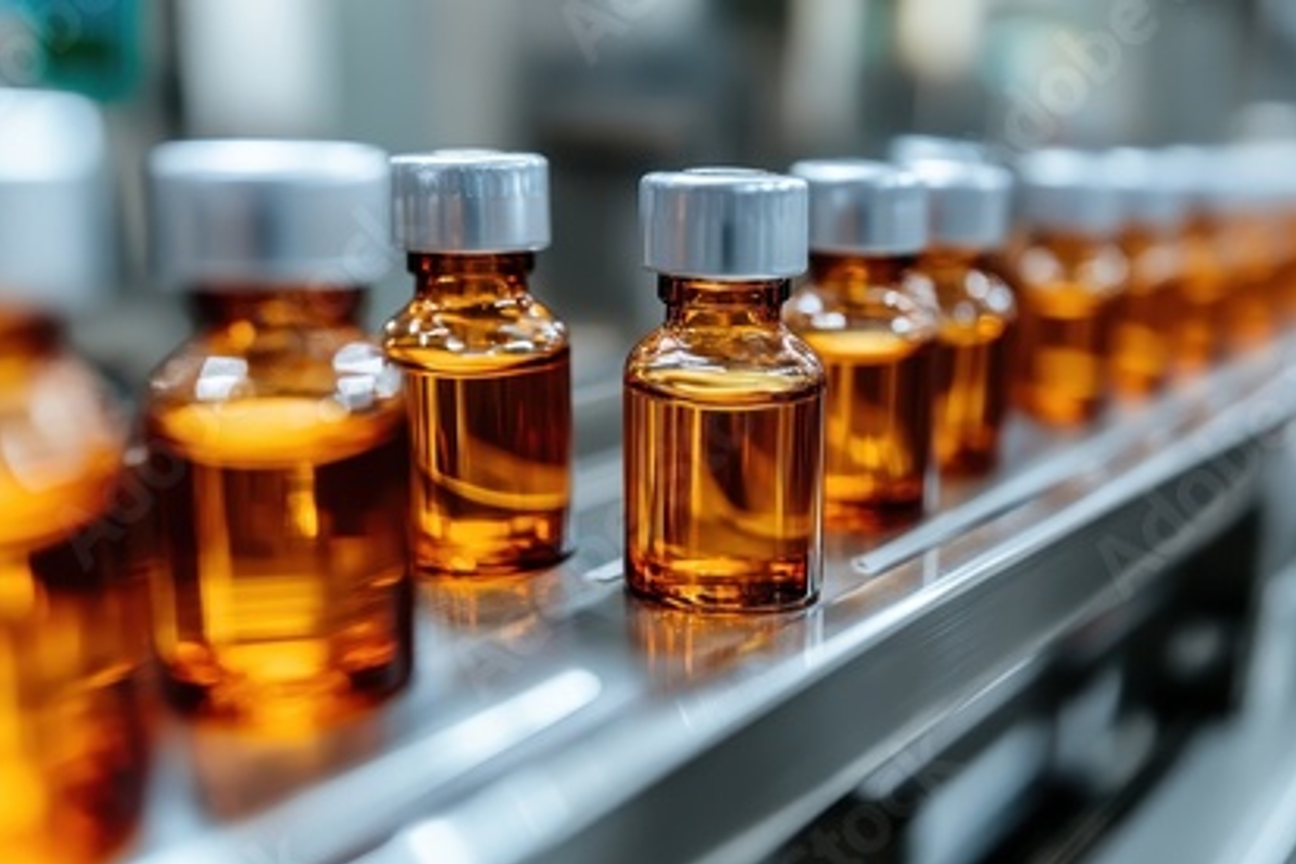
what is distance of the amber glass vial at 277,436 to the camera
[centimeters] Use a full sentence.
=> The estimated depth of the amber glass vial at 277,436 from the camera is 22.0 centimeters.
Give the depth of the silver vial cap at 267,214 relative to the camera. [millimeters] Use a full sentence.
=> Looking through the camera, the silver vial cap at 267,214 is about 200 millimeters away.
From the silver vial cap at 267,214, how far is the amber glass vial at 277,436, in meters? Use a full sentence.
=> The distance of the silver vial cap at 267,214 from the amber glass vial at 277,436 is about 0.028 meters.
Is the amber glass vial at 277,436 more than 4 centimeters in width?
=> No.
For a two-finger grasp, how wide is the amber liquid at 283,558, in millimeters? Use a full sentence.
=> The real-world width of the amber liquid at 283,558 is close to 24 millimeters.
